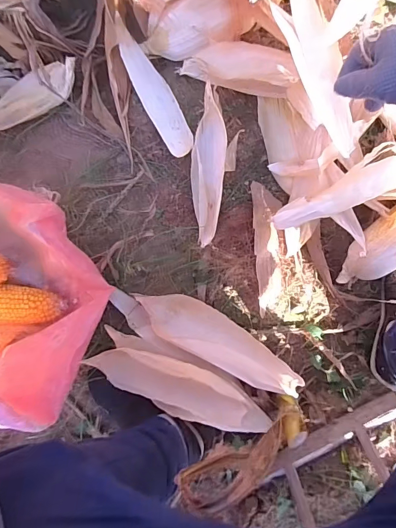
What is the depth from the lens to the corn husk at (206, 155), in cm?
57.2
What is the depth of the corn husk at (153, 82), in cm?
57.7
